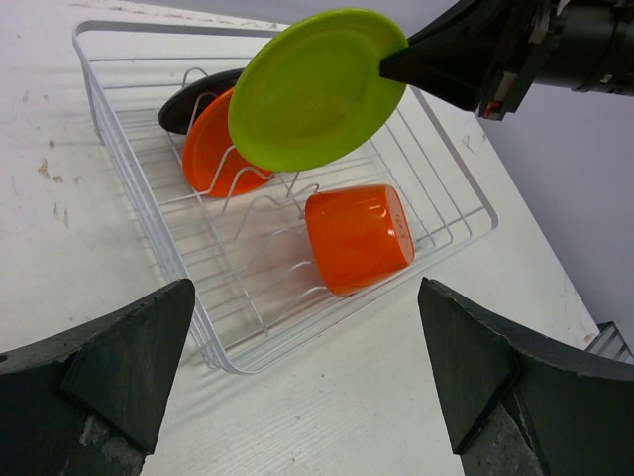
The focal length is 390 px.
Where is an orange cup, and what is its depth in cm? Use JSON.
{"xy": [360, 235], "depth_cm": 35.1}
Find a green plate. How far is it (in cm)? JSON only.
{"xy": [311, 98], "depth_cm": 31.1}
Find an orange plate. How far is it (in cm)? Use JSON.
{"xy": [208, 143], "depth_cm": 35.1}
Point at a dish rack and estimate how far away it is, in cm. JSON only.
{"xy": [264, 302], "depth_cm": 40.8}
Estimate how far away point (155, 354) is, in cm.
11.8
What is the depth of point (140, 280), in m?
0.353
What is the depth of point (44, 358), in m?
0.079
